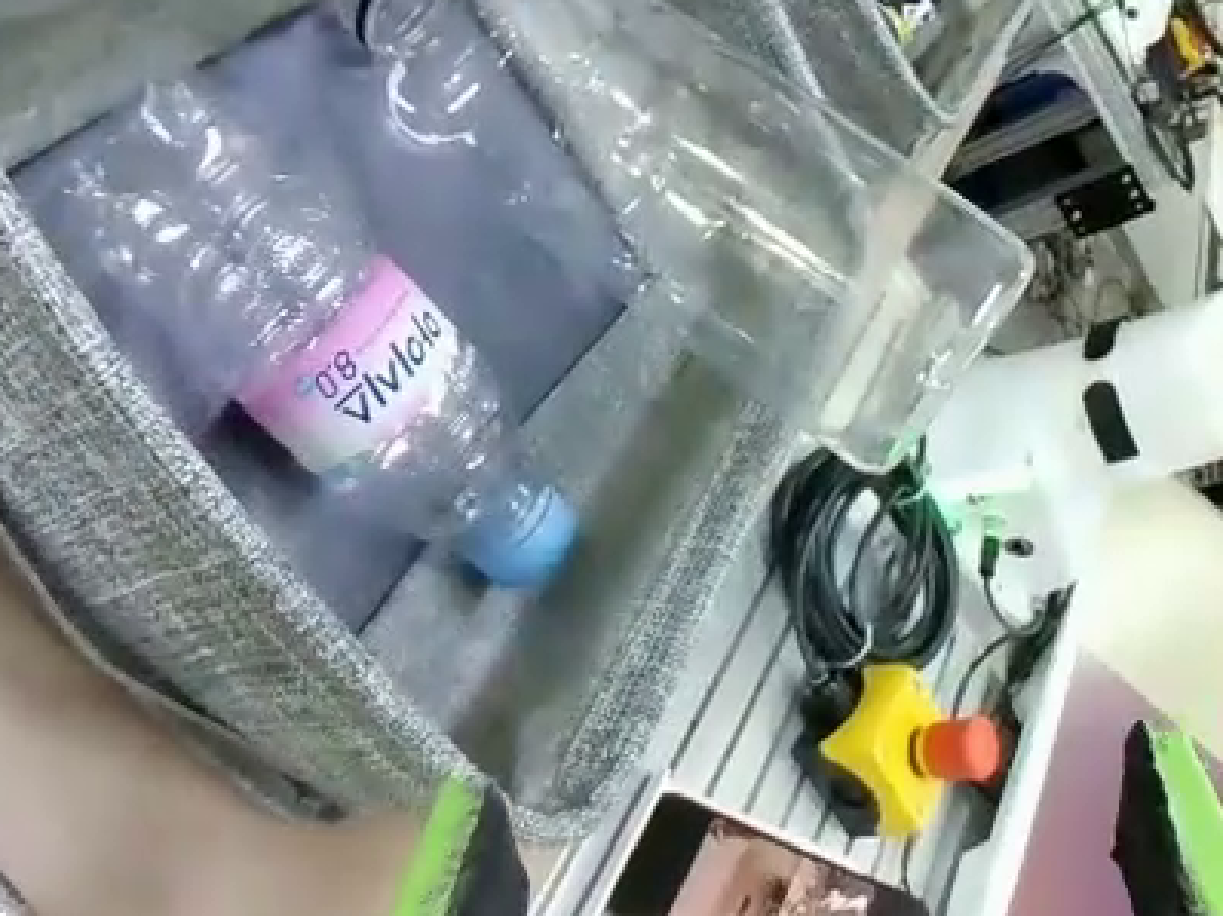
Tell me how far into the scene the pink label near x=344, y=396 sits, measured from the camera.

0.261 metres or so.

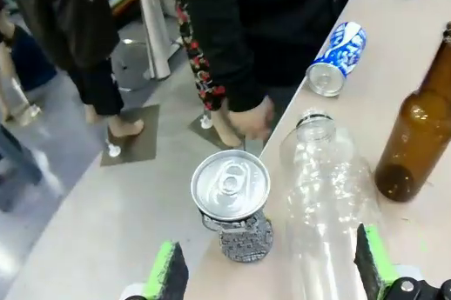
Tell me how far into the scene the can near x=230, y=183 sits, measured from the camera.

0.203 metres or so.

